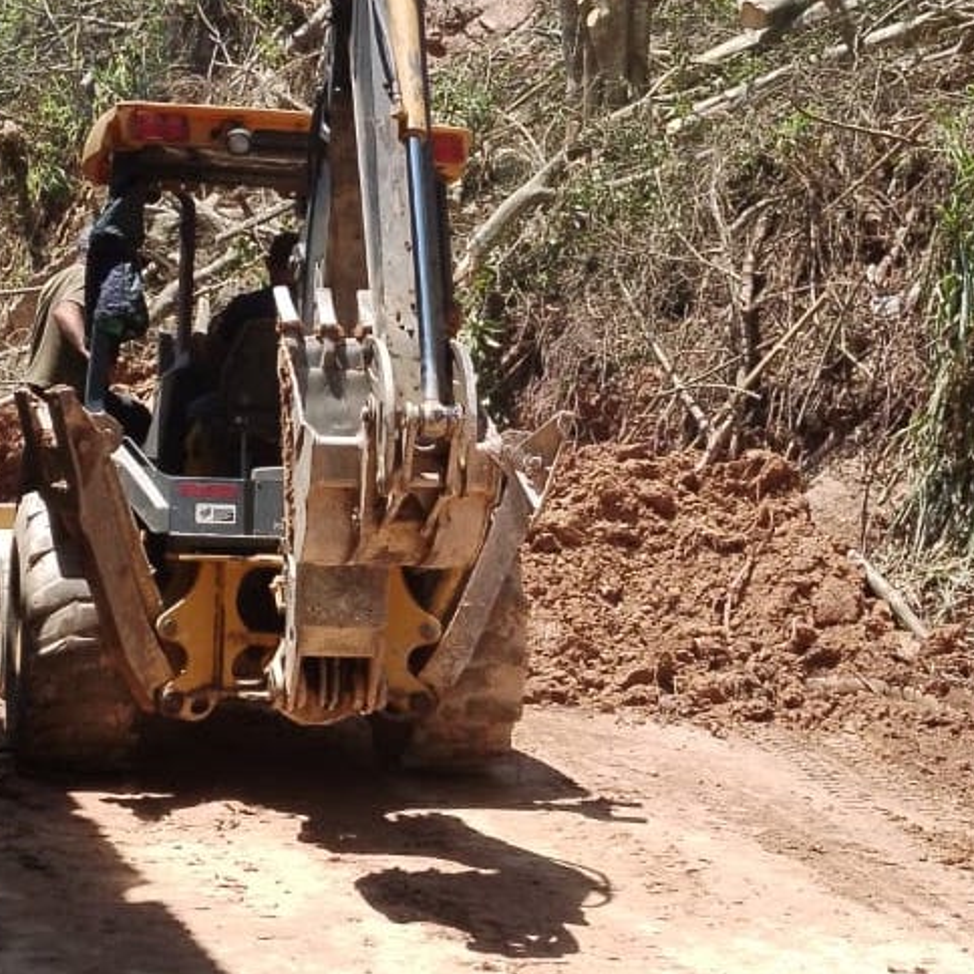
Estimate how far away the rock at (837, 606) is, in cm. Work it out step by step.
Edges: (812, 603), (863, 602)
Physical span ≈ 22.8 cm
Apparent span = √((863 − 812)² + (603 − 602)²) = 51 px
Focal length ≈ 2160 px
Depth = focal length × physical span / apparent span = 2160 × 22.8 / 51 = 965.6 cm
